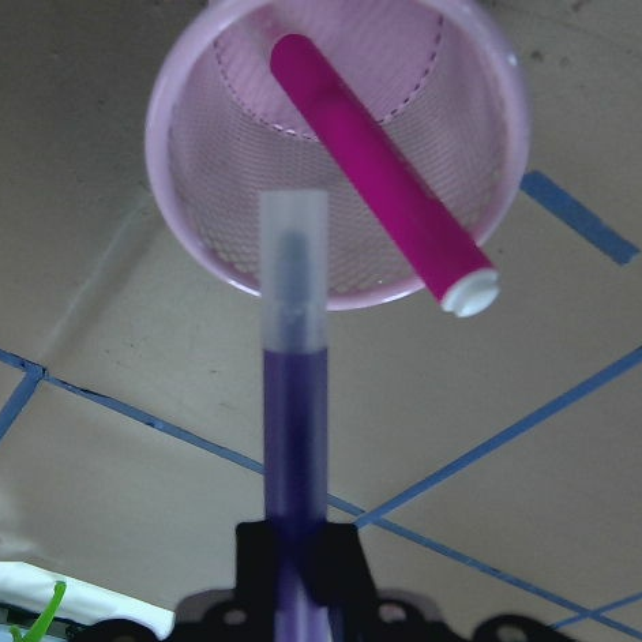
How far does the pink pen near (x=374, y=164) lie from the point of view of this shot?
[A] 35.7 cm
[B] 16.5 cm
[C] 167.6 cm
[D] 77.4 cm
[B]

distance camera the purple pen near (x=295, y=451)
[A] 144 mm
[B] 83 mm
[A]

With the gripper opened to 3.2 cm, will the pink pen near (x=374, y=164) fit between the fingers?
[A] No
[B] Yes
[B]

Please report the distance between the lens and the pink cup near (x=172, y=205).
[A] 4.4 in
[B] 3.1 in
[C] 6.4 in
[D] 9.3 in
[C]

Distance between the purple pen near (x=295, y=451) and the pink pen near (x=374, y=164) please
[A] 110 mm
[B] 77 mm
[B]

